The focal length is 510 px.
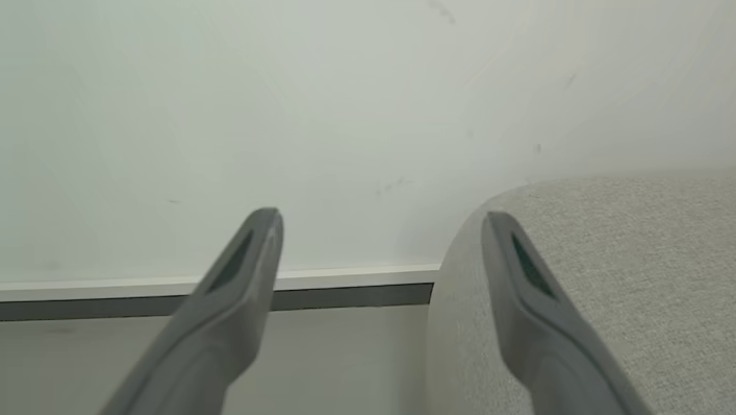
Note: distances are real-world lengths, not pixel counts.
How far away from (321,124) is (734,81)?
20.40 inches

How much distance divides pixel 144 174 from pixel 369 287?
34.7 centimetres

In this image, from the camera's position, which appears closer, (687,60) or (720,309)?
(720,309)

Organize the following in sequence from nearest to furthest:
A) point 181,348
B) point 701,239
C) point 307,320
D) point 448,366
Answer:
1. point 181,348
2. point 701,239
3. point 448,366
4. point 307,320

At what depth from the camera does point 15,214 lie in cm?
70.0

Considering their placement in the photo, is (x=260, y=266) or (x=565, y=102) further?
(x=565, y=102)

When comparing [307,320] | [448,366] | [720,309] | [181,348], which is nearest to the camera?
[181,348]

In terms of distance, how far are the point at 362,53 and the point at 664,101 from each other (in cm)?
38.3

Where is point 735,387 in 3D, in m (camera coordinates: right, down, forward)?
(0.169, 0.083, 0.225)

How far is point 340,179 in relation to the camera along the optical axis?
67.6cm

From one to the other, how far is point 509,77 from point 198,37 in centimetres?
36.6

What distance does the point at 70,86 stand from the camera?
607 mm

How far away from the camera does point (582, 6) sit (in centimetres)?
55.7

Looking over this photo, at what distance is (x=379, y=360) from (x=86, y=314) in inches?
17.87

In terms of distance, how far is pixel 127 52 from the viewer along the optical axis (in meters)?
0.59

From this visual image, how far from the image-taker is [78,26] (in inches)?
22.46

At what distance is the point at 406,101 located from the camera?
61.8 cm

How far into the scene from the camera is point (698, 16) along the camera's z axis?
0.56 metres

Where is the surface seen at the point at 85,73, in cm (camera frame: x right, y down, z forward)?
(-33.1, -15.7, 59.8)

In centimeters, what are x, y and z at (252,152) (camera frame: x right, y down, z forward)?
(-14.8, -7.1, 65.3)

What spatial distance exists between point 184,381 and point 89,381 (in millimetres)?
747

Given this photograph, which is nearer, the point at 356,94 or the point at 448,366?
the point at 448,366

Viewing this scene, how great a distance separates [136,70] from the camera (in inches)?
23.52
